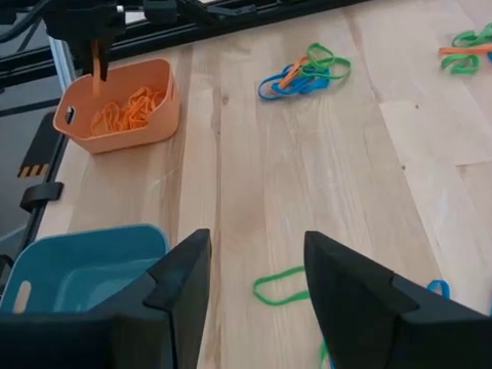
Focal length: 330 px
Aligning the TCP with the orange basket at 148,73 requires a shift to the left.
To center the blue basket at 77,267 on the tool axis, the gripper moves 16.8 cm left and 14.5 cm down.
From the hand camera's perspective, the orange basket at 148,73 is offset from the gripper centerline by 4.2 cm up.
